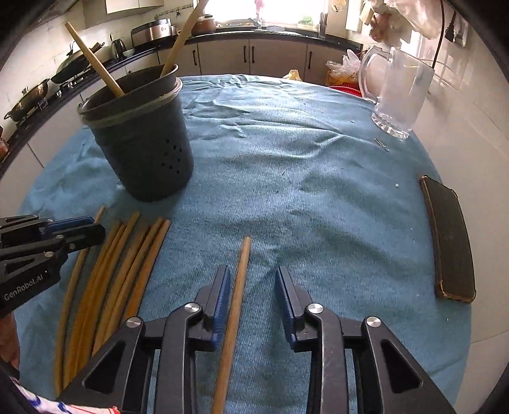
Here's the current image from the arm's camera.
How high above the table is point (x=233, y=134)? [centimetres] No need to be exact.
0
